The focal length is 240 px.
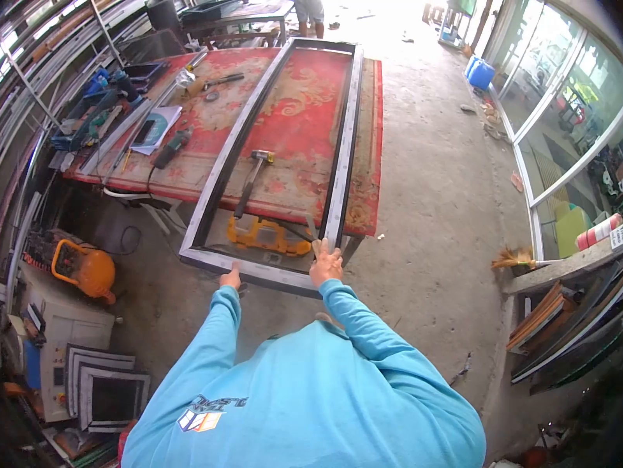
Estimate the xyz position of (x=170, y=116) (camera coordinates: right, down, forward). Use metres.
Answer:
(-0.712, -0.592, 0.948)

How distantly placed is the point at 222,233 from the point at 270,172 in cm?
64.9

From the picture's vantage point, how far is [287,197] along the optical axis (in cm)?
82.4

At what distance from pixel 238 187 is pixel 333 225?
0.374 metres

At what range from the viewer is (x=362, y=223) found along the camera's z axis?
79.4 centimetres

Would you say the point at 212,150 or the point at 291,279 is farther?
the point at 212,150

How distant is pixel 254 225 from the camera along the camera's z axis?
1293 millimetres

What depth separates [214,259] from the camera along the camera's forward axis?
69.4 cm

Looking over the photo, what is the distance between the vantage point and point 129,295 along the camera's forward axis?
1.289 meters

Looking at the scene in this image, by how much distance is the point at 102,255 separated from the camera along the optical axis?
111.9cm

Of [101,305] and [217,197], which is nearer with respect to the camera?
[217,197]

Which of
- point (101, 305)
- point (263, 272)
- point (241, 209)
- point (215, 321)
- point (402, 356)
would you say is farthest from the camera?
point (101, 305)

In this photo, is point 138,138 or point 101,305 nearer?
point 138,138

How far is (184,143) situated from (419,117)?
2.110 meters

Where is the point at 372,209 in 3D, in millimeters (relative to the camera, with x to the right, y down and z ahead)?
(212, -82, 803)

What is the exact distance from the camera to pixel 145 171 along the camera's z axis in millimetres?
842

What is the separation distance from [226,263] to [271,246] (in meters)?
0.633

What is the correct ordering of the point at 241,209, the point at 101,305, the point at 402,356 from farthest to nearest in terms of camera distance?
the point at 101,305, the point at 241,209, the point at 402,356

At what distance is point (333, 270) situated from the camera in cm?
62.9

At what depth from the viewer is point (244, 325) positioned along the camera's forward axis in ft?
4.264

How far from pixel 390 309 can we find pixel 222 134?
133.5cm

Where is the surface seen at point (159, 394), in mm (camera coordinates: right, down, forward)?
(-216, 238, 235)

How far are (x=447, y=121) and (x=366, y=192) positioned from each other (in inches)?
76.33
